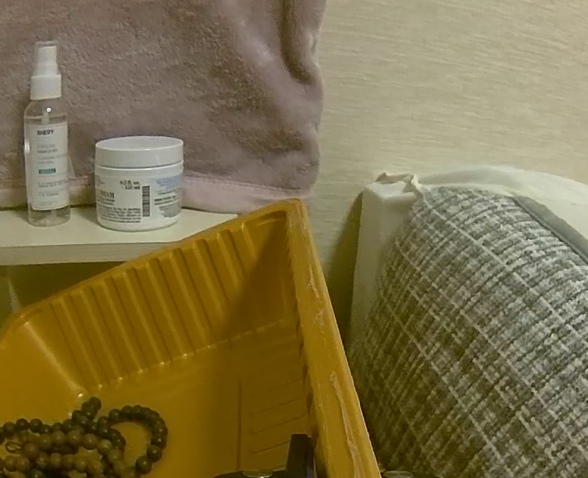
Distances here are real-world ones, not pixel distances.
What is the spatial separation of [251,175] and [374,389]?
19.0 centimetres

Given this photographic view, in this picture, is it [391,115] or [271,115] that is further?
[391,115]

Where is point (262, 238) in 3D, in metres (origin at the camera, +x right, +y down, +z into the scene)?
(-0.019, 0.000, 0.330)

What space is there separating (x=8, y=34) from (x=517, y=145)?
474mm

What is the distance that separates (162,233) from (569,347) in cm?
26.4

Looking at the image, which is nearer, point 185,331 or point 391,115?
point 185,331

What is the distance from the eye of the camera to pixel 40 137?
35.2 cm

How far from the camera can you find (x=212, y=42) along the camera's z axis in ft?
1.275

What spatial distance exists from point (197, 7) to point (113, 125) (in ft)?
0.354

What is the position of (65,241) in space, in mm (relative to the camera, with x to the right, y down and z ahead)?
(-153, -2, 346)

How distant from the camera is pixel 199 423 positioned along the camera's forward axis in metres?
0.267

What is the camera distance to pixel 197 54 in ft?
1.283

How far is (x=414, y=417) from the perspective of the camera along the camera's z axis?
0.285 metres

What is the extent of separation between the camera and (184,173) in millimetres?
416

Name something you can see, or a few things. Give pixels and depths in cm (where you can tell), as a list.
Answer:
- dark bead strand [46, 457]
- grey cushion [546, 369]: 22.9 cm

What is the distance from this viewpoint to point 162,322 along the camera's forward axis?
33.5cm

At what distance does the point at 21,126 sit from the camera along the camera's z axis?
1.257 ft

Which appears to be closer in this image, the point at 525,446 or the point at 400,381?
the point at 525,446
